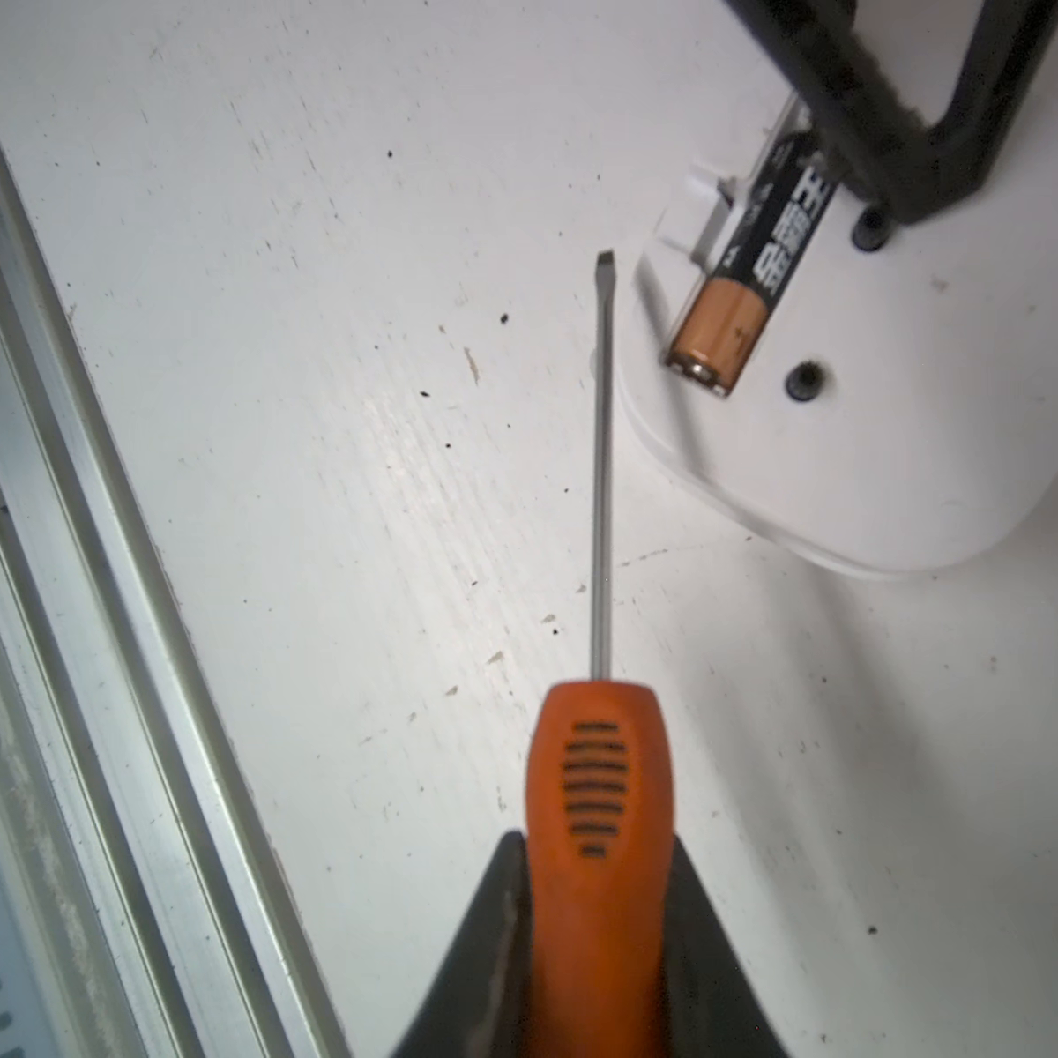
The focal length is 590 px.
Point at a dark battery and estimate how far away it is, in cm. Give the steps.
Position in the image: (740, 295)
Edge pixels: (728, 244), (790, 275)
Apparent size = √((790 - 728)² + (275 - 244)²) = 69 px
True size ≈ 1.4 cm
Depth = focal length · true size / apparent size = 590 · 1.4 / 69 = 12.0 cm
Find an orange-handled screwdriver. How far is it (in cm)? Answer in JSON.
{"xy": [599, 769], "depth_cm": 7.5}
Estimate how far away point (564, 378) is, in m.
0.164
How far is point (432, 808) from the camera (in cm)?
17.1
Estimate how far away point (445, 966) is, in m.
0.068
